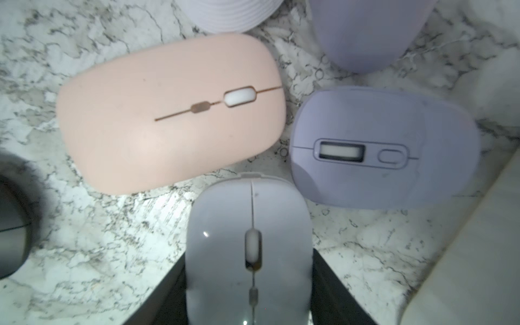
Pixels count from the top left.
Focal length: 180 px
**What's the planar correction from the current tool axis to the pink mouse at (168, 113)?
[A] left by 2 inches and up by 3 inches
[B] right by 2 inches and down by 3 inches
[C] left by 2 inches and down by 3 inches
[D] right by 2 inches and up by 3 inches**
[A]

**How distant is the lilac mouse at (385, 149) from the gripper fingertips?
[A] 1 inch
[B] 6 inches
[C] 2 inches
[D] 3 inches**
[D]

